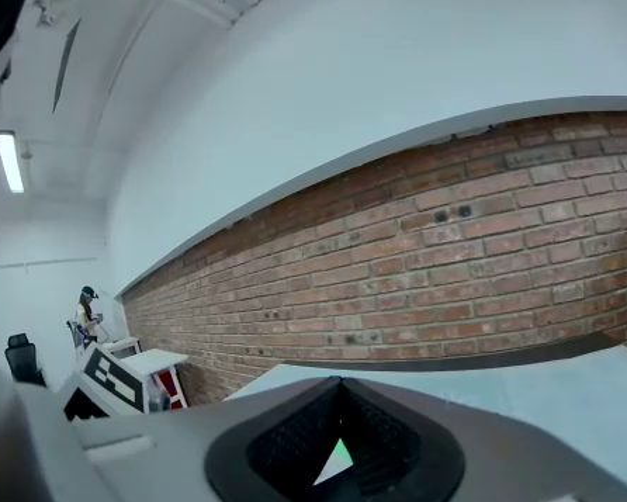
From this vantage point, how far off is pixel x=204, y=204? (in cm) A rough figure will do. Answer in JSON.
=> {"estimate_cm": 99}
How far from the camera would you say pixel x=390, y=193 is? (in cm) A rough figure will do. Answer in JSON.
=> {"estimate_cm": 64}
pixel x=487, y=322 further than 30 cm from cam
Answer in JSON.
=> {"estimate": true}
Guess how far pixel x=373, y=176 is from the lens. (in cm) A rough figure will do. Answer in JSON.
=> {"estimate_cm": 67}
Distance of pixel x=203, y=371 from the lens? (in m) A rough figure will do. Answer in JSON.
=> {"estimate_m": 1.37}
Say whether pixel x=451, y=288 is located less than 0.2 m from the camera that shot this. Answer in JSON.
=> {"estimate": false}
